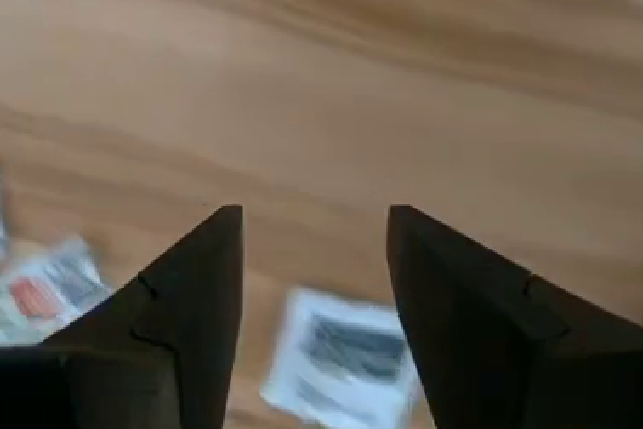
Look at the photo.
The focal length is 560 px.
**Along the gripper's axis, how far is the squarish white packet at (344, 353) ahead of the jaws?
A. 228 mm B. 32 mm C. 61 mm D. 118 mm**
C

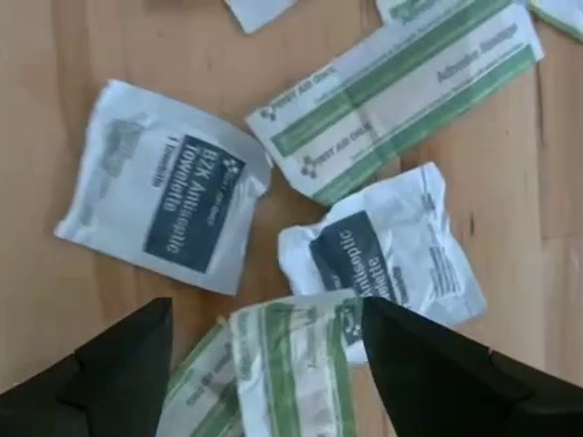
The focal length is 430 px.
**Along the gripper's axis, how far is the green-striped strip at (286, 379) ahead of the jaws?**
13 mm

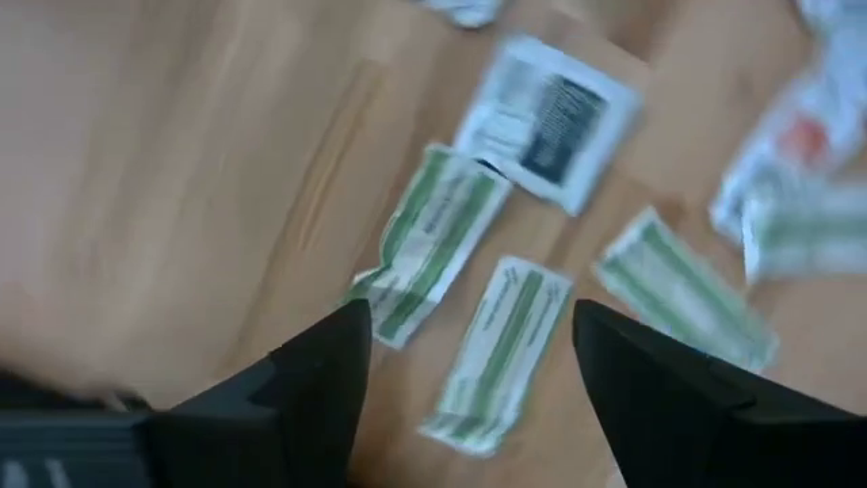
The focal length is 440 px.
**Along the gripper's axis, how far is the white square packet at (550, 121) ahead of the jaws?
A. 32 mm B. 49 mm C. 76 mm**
C

